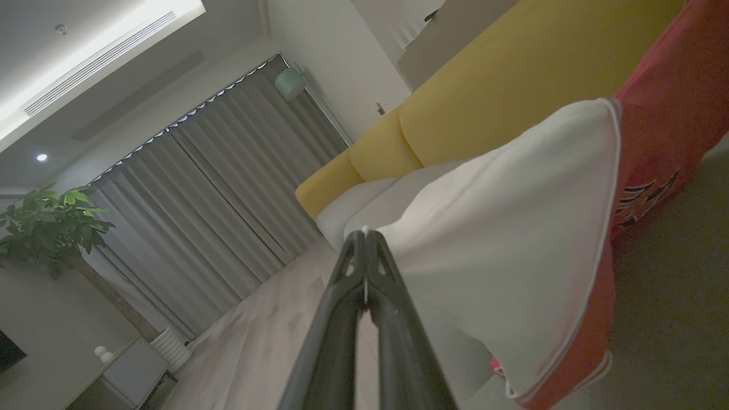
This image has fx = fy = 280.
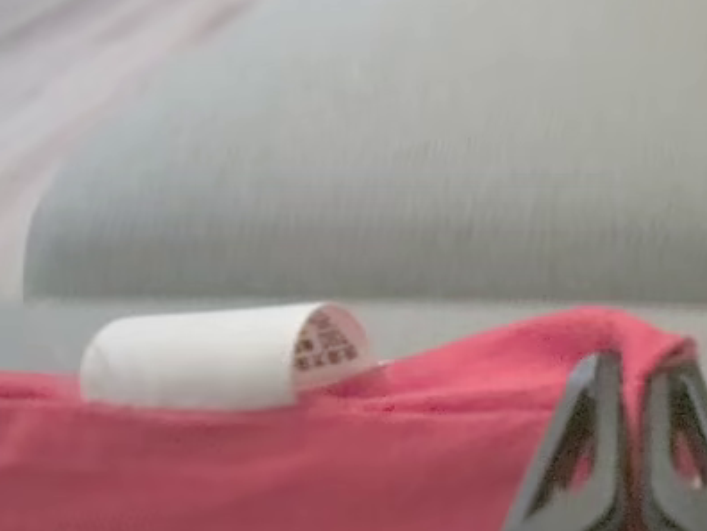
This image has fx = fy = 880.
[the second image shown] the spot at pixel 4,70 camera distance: 191cm
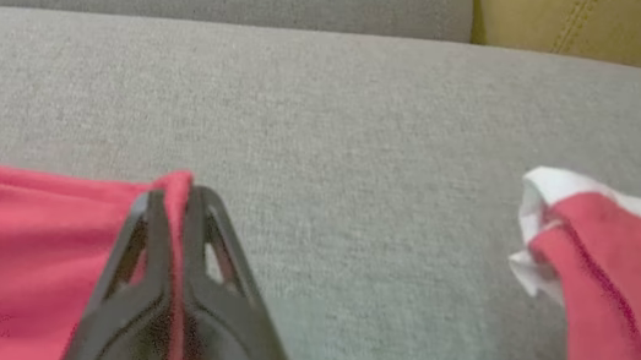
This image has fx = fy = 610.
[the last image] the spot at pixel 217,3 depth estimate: 39cm
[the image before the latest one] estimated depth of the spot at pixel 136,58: 188cm
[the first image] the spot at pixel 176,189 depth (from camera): 306cm
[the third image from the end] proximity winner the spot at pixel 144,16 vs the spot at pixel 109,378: The spot at pixel 109,378
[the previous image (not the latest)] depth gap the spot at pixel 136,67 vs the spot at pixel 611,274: 138cm
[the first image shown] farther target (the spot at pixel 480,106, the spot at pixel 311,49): The spot at pixel 311,49
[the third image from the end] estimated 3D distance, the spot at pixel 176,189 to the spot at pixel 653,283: 370cm
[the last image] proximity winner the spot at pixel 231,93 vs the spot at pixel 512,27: The spot at pixel 231,93
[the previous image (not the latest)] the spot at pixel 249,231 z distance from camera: 53cm
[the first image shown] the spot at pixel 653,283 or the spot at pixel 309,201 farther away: The spot at pixel 309,201
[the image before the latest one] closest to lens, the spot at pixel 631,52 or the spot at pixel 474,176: The spot at pixel 474,176
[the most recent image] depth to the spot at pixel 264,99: 24cm
